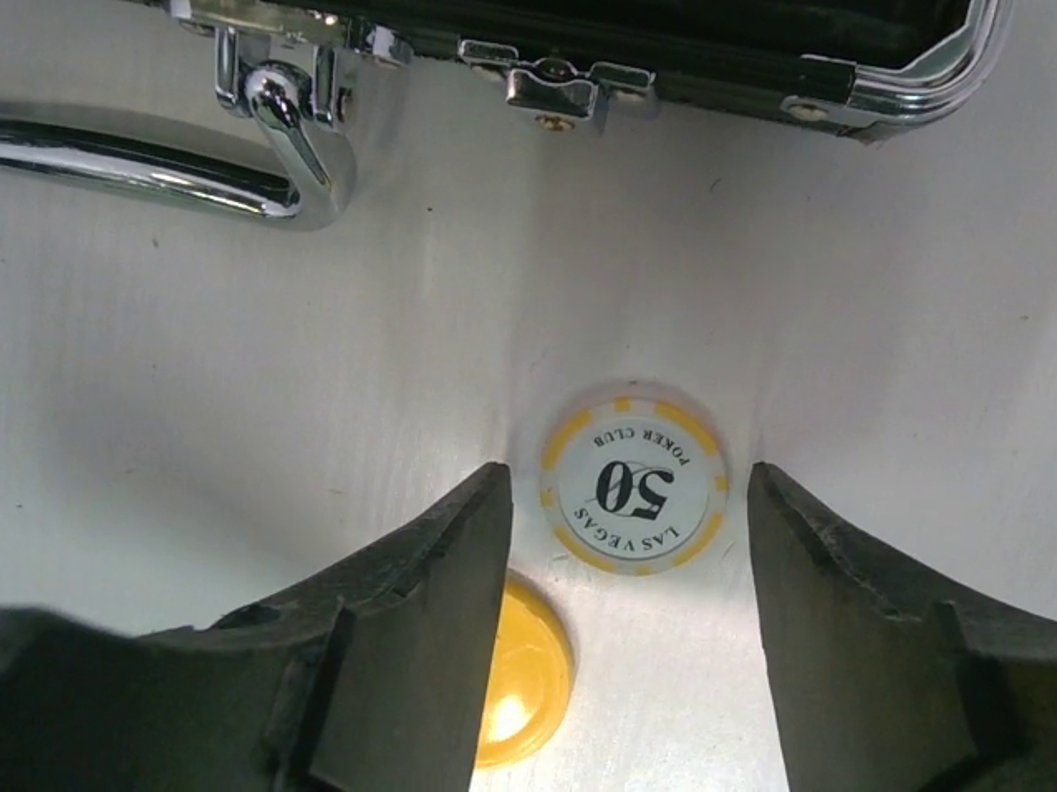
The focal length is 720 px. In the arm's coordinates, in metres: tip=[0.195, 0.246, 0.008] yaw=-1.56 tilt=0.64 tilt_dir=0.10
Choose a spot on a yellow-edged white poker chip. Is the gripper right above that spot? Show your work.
Yellow-edged white poker chip: pixel (633, 481)
Where the gripper would land: (630, 469)
Offset right in the picture ≈ 0.000 m
Offset up in the picture ≈ -0.003 m
Picture right, in the arm's axes = (cos(yaw), sin(yaw)) = (cos(-1.56), sin(-1.56)) = (0.011, -1.000)
Picture up, in the arm's axes = (-sin(yaw), cos(yaw)) = (1.000, 0.011)
Move = offset right * picture right + offset up * picture up = 0.000 * (0.011, -1.000) + (-0.003) * (1.000, 0.011) = (-0.003, 0.000) m
Goal = tip + move = (0.195, 0.246) + (-0.003, 0.000) = (0.192, 0.246) m
Distance to move = sqrt((-0.003)^2 + 0.000^2) = 0.003 m
Lined up (within 0.02 m)? 0.003 < 0.02, so yes
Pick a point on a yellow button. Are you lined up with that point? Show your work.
Yellow button: pixel (530, 668)
Where the gripper would land: (630, 469)
Offset right in the picture ≈ -0.022 m
Offset up in the picture ≈ -0.046 m
Picture right, in the arm's axes = (cos(yaw), sin(yaw)) = (cos(-1.56), sin(-1.56)) = (0.011, -1.000)
Picture up, in the arm's axes = (-sin(yaw), cos(yaw)) = (1.000, 0.011)
Move = offset right * picture right + offset up * picture up = -0.022 * (0.011, -1.000) + (-0.046) * (1.000, 0.011) = (-0.046, 0.021) m
Goal = tip + move = (0.195, 0.246) + (-0.046, 0.021) = (0.149, 0.267) m
Distance to move = sqrt((-0.046)^2 + 0.021^2) = 0.051 m
Lined up (within 0.02 m)? 0.051 >= 0.02, so no
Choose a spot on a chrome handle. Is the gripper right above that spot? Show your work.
Chrome handle: pixel (126, 166)
Where the gripper would land: (630, 469)
Offset right in the picture ≈ -0.095 m
Offset up in the picture ≈ 0.062 m
Picture right, in the arm's axes = (cos(yaw), sin(yaw)) = (cos(-1.56), sin(-1.56)) = (0.011, -1.000)
Picture up, in the arm's axes = (-sin(yaw), cos(yaw)) = (1.000, 0.011)
Move = offset right * picture right + offset up * picture up = -0.095 * (0.011, -1.000) + 0.062 * (1.000, 0.011) = (0.061, 0.096) m
Goal = tip + move = (0.195, 0.246) + (0.061, 0.096) = (0.256, 0.342) m
Distance to move = sqrt(0.061^2 + 0.096^2) = 0.114 m
Lined up (within 0.02 m)? 0.114 >= 0.02, so no
